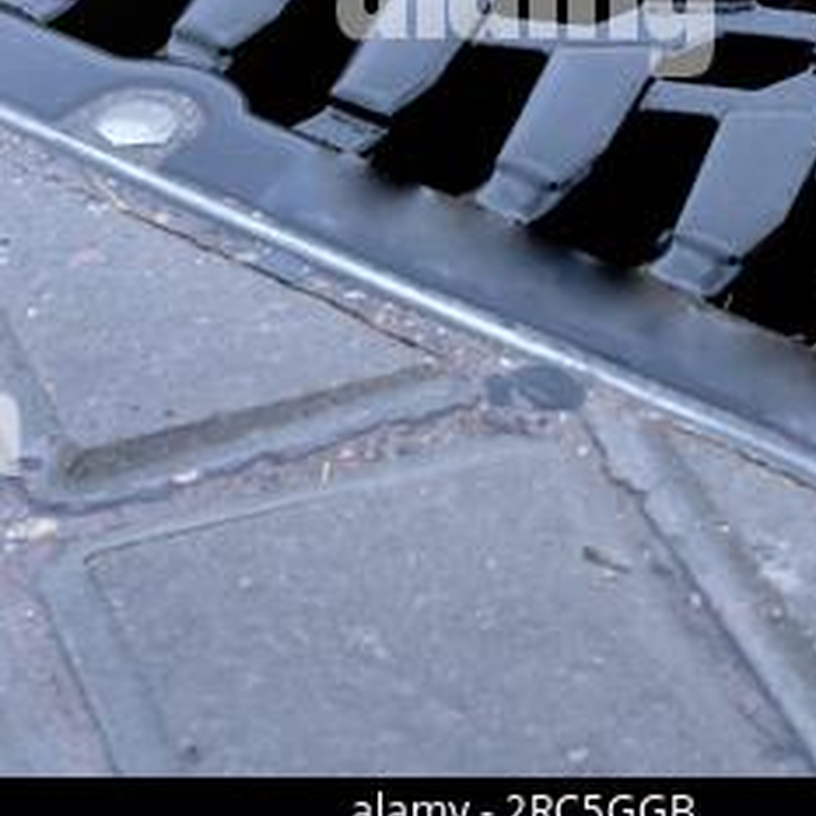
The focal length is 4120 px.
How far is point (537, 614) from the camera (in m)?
0.883
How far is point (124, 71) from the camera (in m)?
1.026
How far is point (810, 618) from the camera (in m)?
0.882
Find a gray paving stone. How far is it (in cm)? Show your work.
Position in the image: (415, 635)
Opposite edges: (57, 614), (730, 649)
Apparent size = sqrt((730 - 57)^2 + (649 - 614)^2) = 674 px
Actual size: about 14.4 cm
Depth = focal length * actual size / apparent size = 4120 * 14.4 / 674 = 88.0 cm
